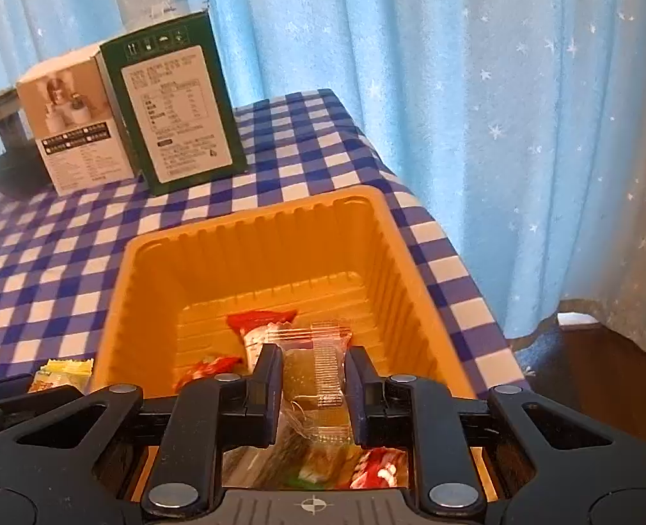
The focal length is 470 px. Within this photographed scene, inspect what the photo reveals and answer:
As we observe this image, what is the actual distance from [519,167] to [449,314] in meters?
0.610

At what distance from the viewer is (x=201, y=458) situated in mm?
67

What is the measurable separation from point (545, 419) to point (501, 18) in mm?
785

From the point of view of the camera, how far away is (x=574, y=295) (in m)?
1.155

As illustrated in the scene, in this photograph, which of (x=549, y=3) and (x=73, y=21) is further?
(x=73, y=21)

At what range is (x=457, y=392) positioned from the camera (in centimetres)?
22.8

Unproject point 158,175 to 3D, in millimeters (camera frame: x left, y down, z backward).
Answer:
(200, -105, -554)

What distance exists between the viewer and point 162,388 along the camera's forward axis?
0.325 metres

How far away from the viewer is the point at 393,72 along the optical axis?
2.674ft

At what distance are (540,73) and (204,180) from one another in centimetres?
58.7

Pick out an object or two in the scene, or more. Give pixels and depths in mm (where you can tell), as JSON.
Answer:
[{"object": "green box", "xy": [173, 100], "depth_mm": 503}, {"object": "orange tray", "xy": [250, 241], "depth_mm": 391}, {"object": "clear-wrapped snack", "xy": [316, 371]}, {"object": "white box", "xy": [73, 130], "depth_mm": 578}]

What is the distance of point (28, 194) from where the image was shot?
2.139 feet

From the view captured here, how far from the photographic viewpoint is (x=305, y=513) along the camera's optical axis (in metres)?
0.056

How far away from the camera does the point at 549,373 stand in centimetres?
113.4

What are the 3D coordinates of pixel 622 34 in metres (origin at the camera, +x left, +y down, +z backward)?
(-0.563, -0.417, -0.691)

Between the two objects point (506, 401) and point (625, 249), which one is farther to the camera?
point (625, 249)

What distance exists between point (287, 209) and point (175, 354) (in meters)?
0.148

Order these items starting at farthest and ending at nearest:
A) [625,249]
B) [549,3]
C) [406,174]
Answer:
[625,249] > [406,174] > [549,3]
